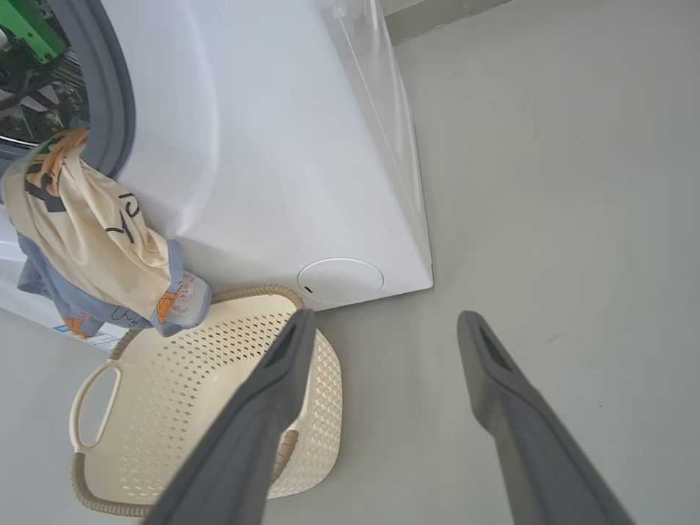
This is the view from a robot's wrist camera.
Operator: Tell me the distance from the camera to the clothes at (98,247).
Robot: 33.2 centimeters, roughly.
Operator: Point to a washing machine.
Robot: (259,146)
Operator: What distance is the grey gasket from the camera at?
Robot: 26.5 centimeters, roughly.
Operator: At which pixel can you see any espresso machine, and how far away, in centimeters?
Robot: I don't see the espresso machine anywhere in the frame.
